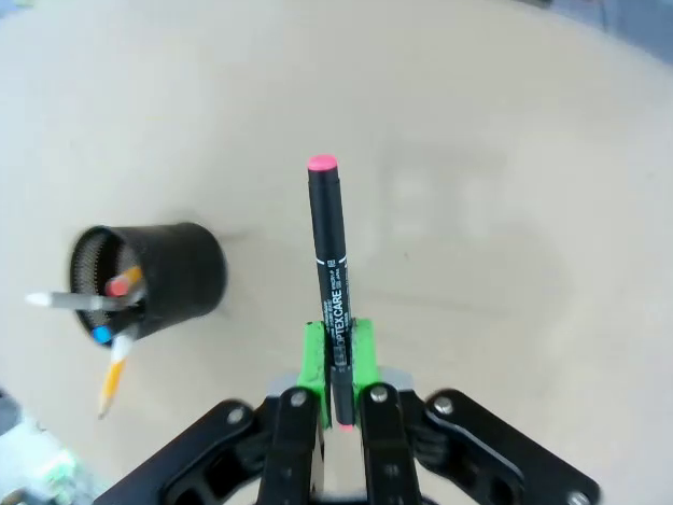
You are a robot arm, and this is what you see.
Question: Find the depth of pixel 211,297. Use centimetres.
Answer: 29

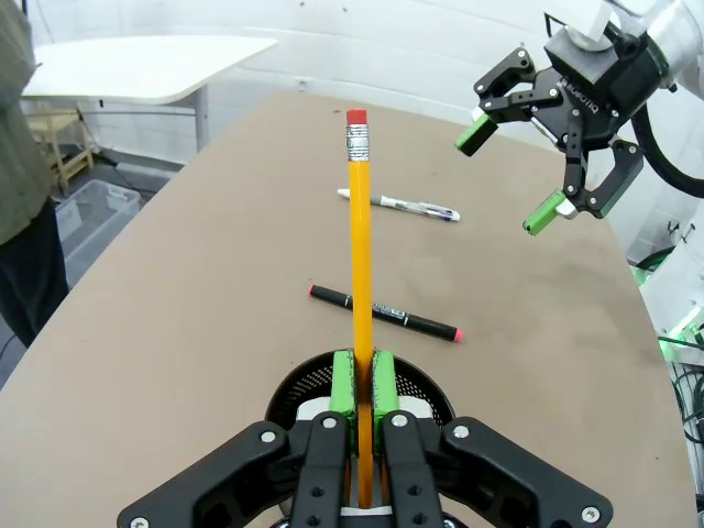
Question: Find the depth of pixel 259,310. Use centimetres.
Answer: 32

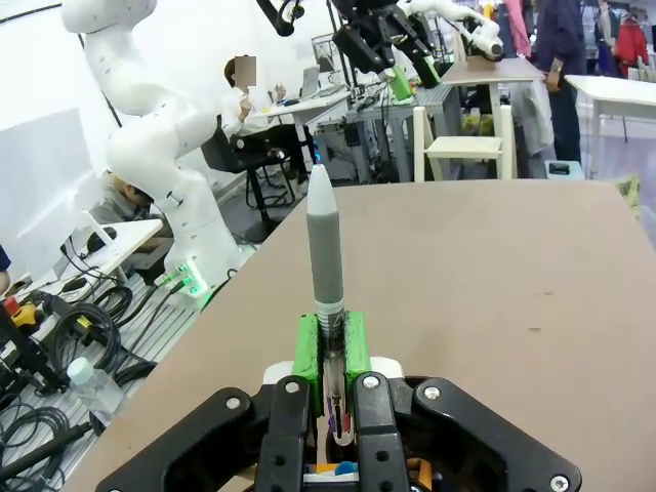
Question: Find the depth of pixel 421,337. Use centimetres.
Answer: 35

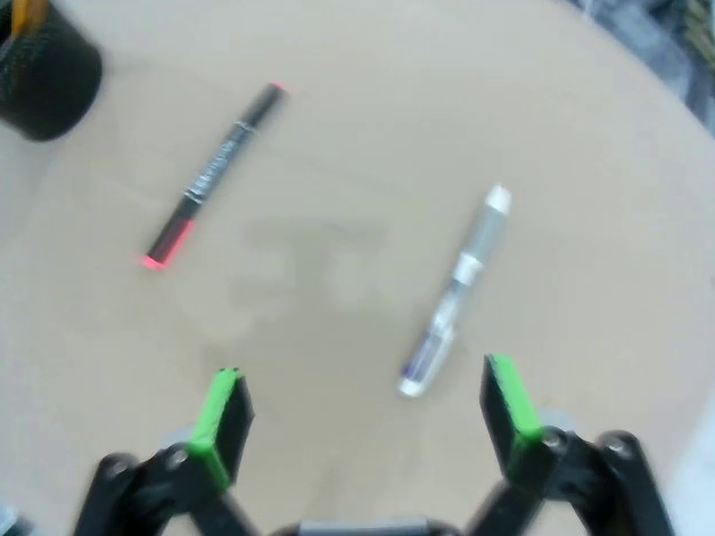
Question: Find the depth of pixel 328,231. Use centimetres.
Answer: 24

